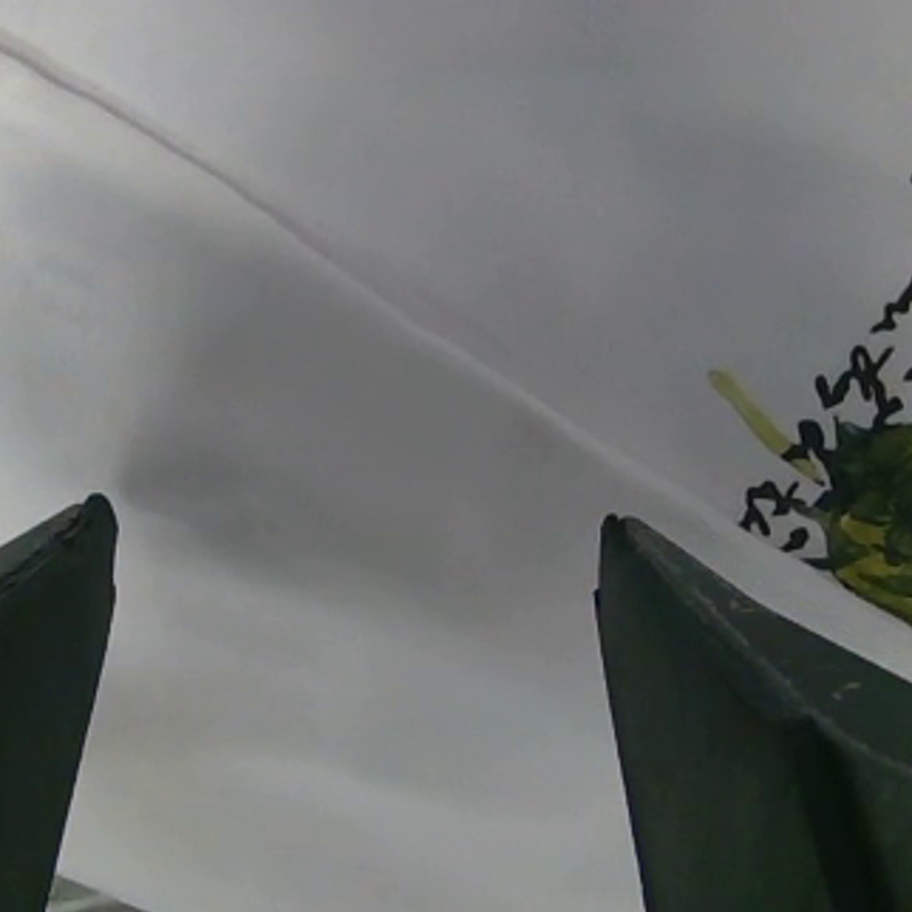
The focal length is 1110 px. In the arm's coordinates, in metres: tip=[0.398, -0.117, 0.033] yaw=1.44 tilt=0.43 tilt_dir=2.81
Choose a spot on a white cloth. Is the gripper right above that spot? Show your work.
White cloth: pixel (556, 35)
Spot straight below the gripper: (348, 458)
Offset right in the picture ≈ 0.027 m
Offset up in the picture ≈ 0.061 m
Picture right, in the arm's axes = (cos(yaw), sin(yaw)) = (cos(1.44), sin(1.44)) = (0.130, 0.991)
Picture up, in the arm's axes = (-sin(yaw), cos(yaw)) = (-0.991, 0.130)
Move = offset right × picture right + offset up × picture up = 0.027 × (0.130, 0.991) + 0.061 × (-0.991, 0.130) = (-0.057, 0.035) m
New position = tip + move = (0.398, -0.117) + (-0.057, 0.035) = (0.341, -0.082) m
Distance to move = √((-0.057)² + 0.035²) = 0.067 m
Lined up (within 0.02 m)? 0.067 ≥ 0.02, so no
